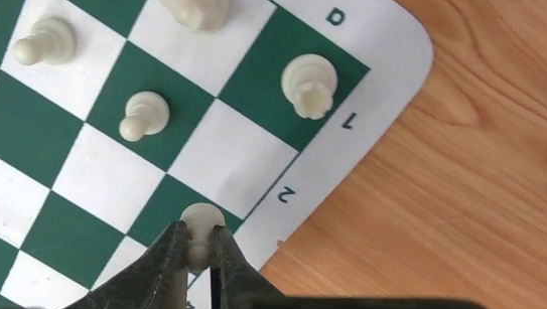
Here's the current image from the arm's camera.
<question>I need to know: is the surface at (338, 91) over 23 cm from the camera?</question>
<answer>No.</answer>
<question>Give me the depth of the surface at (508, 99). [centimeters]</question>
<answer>It's roughly 15.5 cm from the lens.</answer>
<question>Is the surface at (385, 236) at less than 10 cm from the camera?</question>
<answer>No.</answer>
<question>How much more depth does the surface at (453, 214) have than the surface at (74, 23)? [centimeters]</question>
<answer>The surface at (453, 214) sits 2.6 cm further back.</answer>
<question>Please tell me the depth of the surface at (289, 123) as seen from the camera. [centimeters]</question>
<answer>The surface at (289, 123) sits about 15.8 cm away.</answer>
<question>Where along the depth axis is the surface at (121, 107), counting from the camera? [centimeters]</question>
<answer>Depth: 15.7 cm.</answer>
